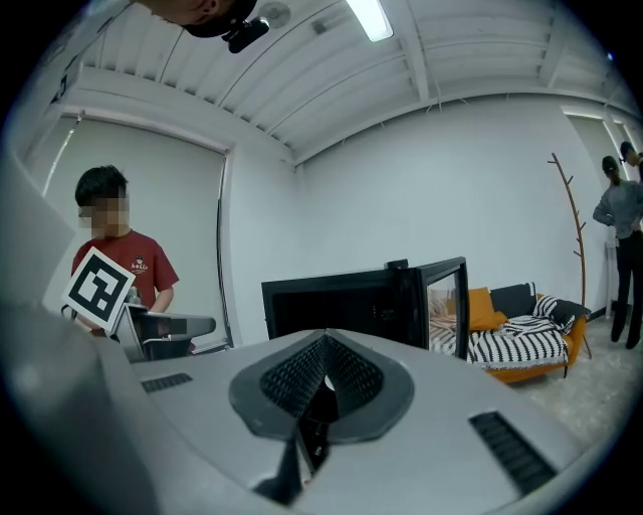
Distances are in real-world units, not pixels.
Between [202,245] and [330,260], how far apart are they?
1353mm

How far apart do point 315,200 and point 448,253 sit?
1.617 meters

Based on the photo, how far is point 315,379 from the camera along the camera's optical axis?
0.288ft

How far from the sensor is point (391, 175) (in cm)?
140.6

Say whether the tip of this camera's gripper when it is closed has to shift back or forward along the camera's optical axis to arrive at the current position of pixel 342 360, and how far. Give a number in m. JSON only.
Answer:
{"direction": "back", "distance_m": 0.021}

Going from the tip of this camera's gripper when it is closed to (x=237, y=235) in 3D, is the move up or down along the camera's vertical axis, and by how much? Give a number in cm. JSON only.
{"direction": "up", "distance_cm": 23.2}

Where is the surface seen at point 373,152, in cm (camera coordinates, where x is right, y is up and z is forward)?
(55.5, 117.9, 150.6)

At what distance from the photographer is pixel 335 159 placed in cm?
178.8

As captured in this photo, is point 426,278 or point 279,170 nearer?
point 426,278

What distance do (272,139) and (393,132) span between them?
155.6cm

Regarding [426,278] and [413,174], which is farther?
[413,174]

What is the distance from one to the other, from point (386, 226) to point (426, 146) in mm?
965

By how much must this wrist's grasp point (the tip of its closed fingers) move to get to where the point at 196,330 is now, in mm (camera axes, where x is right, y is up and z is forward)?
(-150, -39, 36)

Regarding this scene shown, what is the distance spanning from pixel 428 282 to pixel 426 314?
54 mm

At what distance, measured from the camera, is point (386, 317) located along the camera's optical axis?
30.9 centimetres

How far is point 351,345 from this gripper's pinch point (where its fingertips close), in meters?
0.034

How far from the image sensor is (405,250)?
134.4cm

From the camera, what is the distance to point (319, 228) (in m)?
1.886

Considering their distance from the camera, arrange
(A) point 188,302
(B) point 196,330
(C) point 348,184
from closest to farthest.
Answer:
1. (B) point 196,330
2. (A) point 188,302
3. (C) point 348,184

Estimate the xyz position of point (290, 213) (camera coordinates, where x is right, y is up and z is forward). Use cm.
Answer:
(-44.4, 54.5, 192.7)

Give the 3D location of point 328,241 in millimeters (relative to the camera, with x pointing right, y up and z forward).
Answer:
(39, 162, 1818)

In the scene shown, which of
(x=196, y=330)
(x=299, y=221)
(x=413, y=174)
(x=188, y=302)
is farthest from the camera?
(x=299, y=221)

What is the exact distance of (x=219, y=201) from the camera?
135.8cm

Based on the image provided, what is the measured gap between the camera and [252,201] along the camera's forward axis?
1.463 metres

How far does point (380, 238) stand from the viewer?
148.2 centimetres

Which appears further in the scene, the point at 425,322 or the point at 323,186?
the point at 323,186

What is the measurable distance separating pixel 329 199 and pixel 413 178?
98.6 cm
